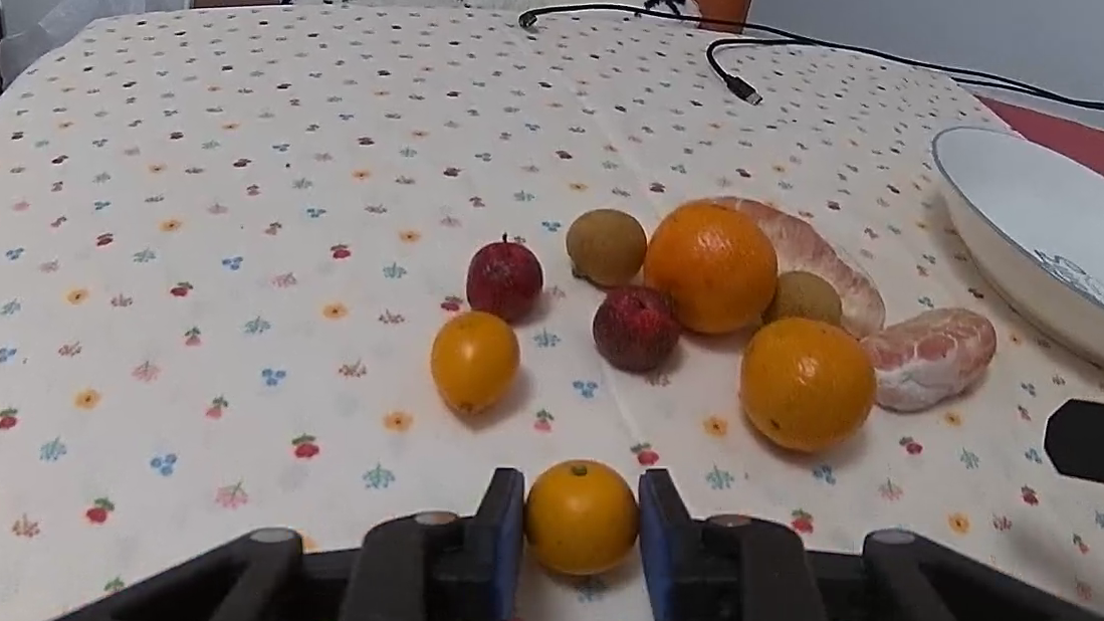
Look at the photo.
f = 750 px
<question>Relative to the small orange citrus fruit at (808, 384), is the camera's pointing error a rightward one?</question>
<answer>no</answer>
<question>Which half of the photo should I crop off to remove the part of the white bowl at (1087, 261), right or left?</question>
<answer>right</answer>
